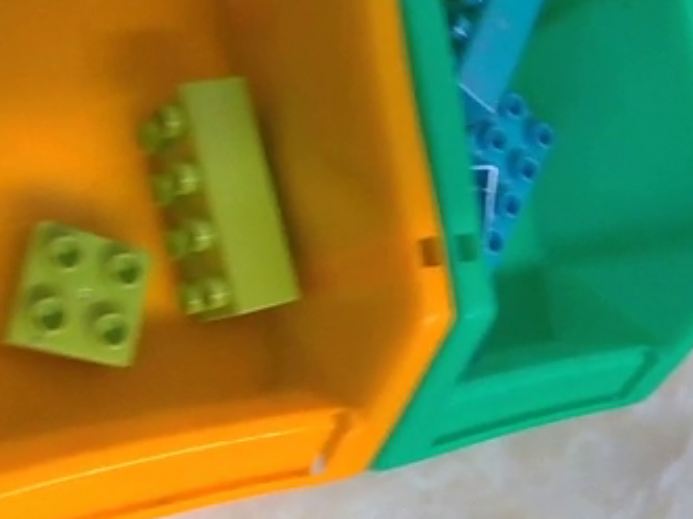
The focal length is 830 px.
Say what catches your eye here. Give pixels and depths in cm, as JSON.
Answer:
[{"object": "green bin", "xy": [643, 95], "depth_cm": 27.9}]

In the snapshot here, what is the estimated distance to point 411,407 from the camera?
0.22m

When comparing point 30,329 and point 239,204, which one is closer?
point 30,329

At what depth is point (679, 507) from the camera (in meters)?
0.35

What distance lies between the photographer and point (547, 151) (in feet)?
1.03

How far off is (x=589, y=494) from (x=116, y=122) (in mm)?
222

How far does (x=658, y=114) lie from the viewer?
0.905ft

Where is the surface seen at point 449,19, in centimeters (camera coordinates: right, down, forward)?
(3.5, -8.3, 28.8)

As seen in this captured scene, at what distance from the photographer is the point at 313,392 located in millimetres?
232

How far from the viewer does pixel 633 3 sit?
0.28 m

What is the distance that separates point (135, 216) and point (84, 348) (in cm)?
4.8

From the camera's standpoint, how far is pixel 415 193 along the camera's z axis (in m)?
0.20

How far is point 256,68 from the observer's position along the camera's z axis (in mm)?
244

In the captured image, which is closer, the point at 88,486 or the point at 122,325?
the point at 88,486

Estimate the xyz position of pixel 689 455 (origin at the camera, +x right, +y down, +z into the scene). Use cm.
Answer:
(14.2, 8.1, 35.4)

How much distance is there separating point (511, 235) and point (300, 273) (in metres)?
0.11

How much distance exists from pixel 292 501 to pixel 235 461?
0.181 ft

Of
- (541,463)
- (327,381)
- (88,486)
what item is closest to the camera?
(88,486)
